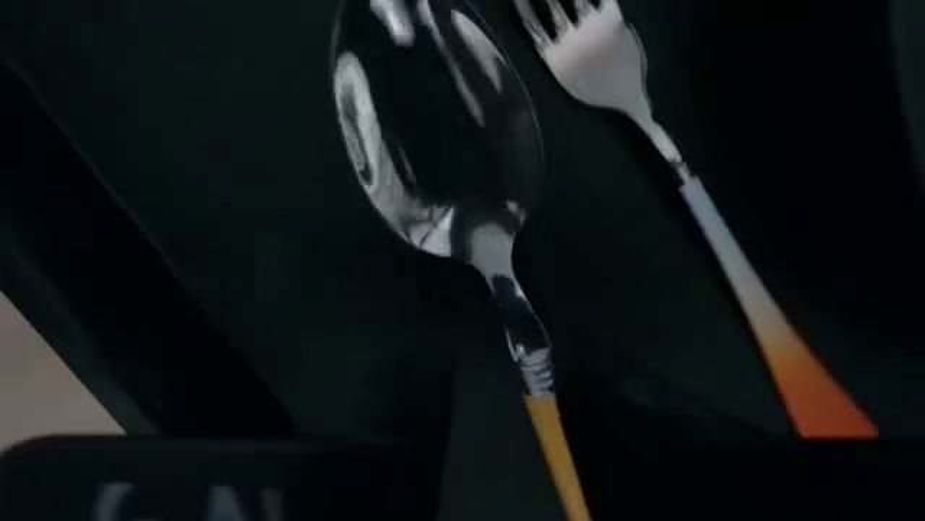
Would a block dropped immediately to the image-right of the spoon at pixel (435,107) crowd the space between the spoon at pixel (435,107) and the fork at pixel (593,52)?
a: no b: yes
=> b
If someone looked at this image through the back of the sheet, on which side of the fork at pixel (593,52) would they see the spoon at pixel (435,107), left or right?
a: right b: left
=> a
